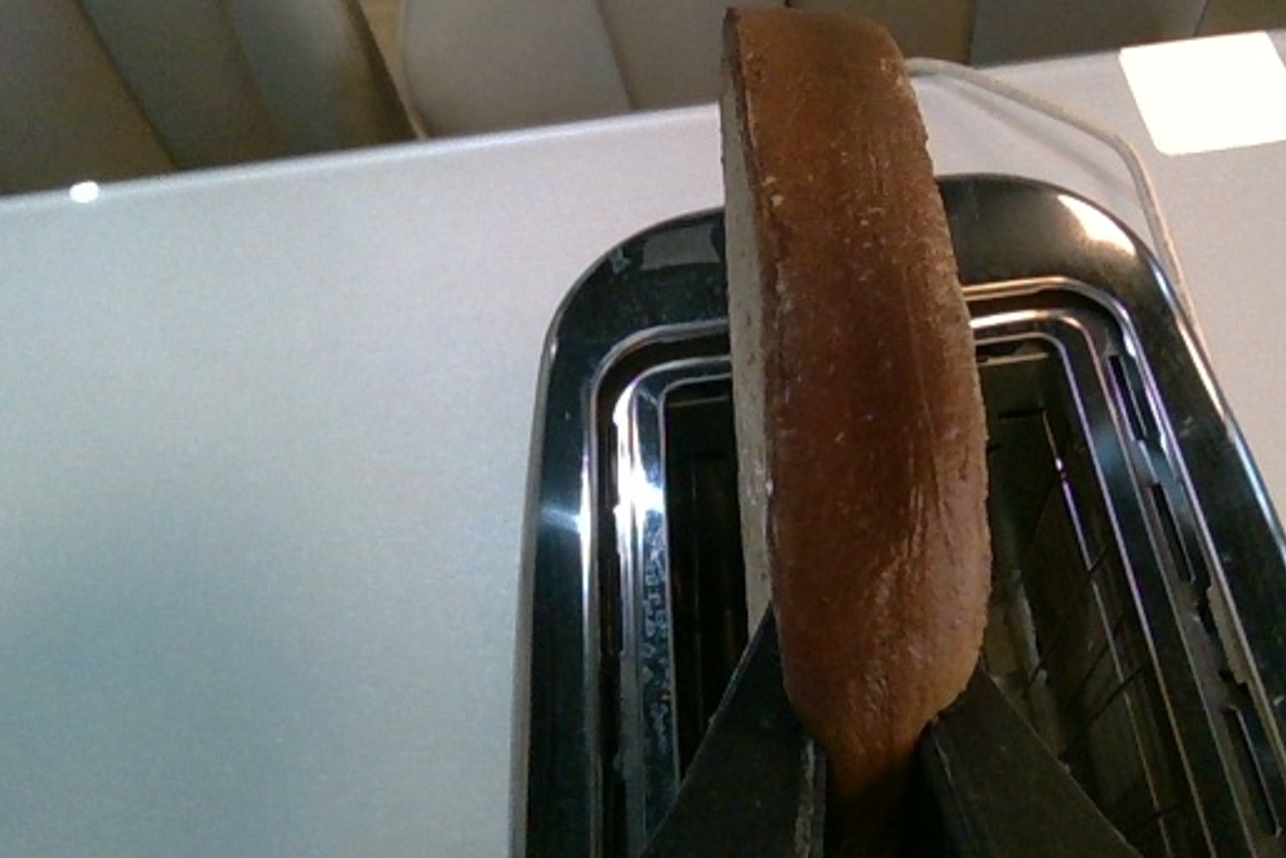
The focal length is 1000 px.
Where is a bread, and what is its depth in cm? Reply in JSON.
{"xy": [856, 396], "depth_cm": 7.9}
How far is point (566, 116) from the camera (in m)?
0.630
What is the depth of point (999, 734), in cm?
7.4
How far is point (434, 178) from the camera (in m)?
0.544
